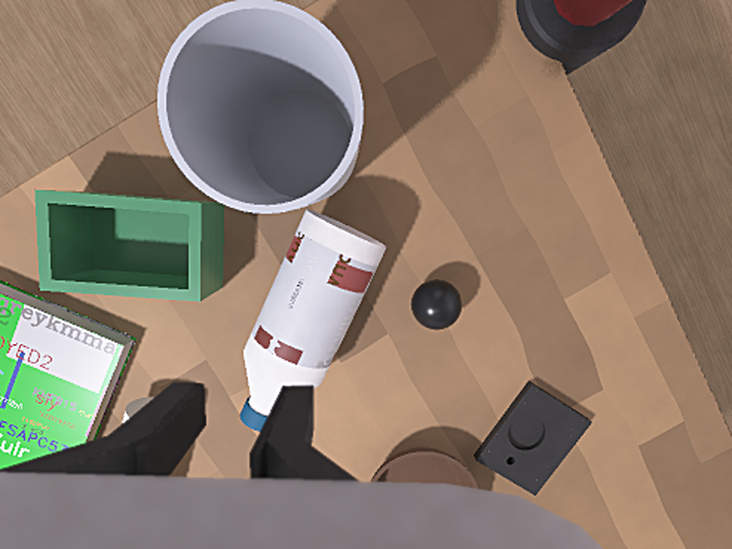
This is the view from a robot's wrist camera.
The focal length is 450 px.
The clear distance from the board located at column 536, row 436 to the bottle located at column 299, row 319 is 155 millimetres.
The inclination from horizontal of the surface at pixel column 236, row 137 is 88°.
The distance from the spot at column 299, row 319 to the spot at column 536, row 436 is 238 millimetres.
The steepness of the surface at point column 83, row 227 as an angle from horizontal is 90°.
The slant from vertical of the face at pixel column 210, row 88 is 2°.
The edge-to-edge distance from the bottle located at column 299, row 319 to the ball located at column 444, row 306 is 37 millimetres.
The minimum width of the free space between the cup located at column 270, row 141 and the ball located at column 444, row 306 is 96 millimetres.
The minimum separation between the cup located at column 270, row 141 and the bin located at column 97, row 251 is 29 millimetres.
